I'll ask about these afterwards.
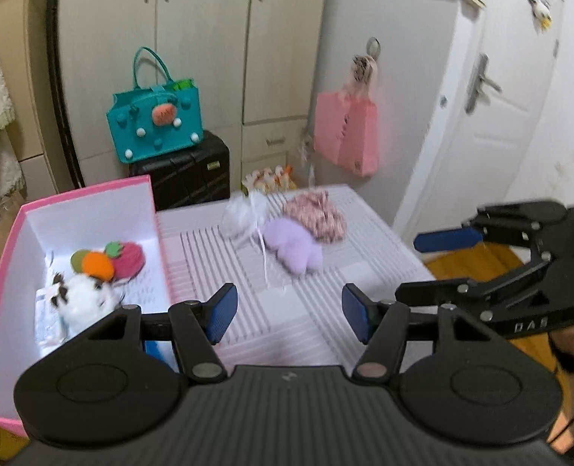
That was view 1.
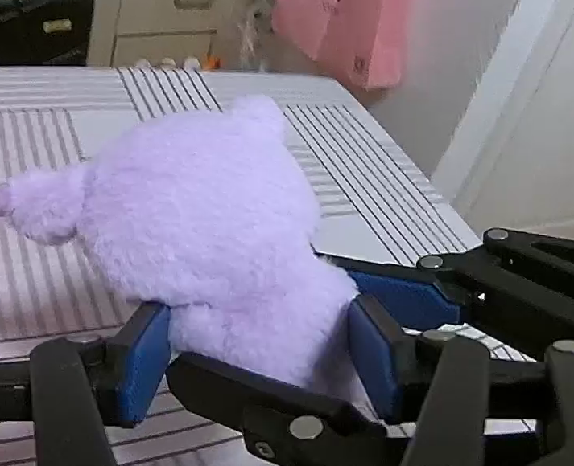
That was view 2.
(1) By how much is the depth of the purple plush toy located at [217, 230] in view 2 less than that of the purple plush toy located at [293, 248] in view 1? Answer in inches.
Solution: 8.8 in
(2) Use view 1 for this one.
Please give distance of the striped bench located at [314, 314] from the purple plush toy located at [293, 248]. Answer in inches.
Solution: 3.8 in
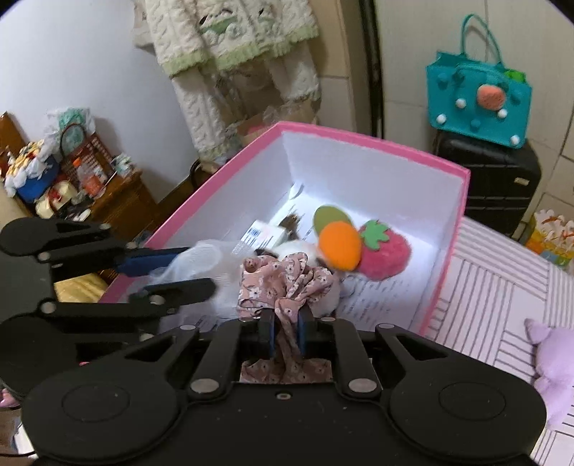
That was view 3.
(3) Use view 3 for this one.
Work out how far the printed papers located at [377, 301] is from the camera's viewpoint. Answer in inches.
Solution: 9.5 in
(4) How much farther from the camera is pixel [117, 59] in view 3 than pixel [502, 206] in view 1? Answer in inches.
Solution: 24.4 in
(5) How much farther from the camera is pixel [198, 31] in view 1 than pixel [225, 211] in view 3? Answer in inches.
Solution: 19.9 in
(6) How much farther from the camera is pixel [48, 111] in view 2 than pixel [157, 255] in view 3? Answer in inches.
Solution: 9.4 in
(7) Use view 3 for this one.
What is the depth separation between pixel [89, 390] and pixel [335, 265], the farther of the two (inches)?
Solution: 6.9 in
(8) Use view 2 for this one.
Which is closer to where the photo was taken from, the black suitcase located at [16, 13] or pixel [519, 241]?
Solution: Pixel [519, 241]
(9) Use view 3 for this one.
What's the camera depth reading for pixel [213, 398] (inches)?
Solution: 2.1 in
